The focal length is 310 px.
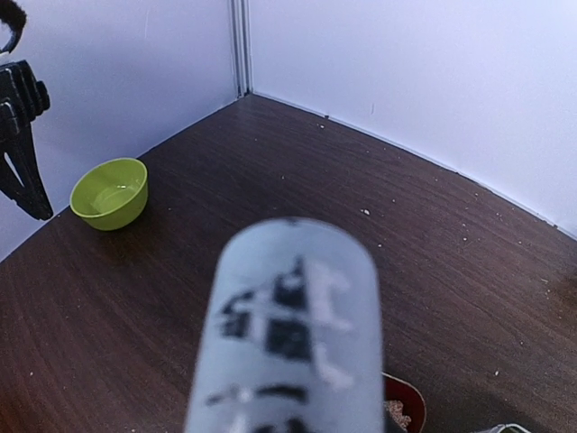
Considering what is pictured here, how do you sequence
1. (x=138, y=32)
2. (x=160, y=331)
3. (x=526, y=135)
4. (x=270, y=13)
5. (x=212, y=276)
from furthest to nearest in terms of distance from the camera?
(x=270, y=13) > (x=138, y=32) > (x=526, y=135) > (x=212, y=276) > (x=160, y=331)

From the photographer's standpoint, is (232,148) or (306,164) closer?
(306,164)

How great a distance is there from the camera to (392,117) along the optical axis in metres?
0.503

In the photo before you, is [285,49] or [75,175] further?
[285,49]

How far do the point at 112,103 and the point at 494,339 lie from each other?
2.081 ft

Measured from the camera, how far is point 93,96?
1.301 ft

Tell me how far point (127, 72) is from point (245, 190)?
0.299 metres

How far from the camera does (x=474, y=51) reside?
13.62 inches

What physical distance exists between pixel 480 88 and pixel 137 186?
1.702ft

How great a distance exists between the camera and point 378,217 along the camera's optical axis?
0.382 m

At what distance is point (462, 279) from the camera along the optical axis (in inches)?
12.43

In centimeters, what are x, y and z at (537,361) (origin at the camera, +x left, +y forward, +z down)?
(-27.1, 23.5, 16.2)

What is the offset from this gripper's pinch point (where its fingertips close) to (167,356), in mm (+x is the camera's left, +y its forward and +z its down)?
(122, 162, 81)

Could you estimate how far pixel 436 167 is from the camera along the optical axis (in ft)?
1.511

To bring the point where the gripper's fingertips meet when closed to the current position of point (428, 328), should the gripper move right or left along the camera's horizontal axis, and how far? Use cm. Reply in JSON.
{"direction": "right", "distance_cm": 13.7}

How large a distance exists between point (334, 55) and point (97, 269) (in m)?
0.502

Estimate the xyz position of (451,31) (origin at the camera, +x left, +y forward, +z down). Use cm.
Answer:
(-23.0, 34.9, -26.6)

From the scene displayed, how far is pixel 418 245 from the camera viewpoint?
351mm

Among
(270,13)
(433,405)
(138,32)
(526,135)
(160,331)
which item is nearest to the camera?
(433,405)

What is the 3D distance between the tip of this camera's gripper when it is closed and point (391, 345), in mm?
210

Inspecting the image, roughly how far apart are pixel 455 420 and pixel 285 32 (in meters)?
0.644

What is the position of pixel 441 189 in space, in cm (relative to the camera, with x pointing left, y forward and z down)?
(-22.3, 42.3, -3.7)

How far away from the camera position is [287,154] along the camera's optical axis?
1.550 feet

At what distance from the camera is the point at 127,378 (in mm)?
233

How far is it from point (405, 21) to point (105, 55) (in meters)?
0.473

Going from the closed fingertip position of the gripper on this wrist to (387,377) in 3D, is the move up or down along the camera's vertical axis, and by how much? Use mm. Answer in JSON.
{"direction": "down", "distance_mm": 85}

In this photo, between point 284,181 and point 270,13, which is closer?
point 284,181
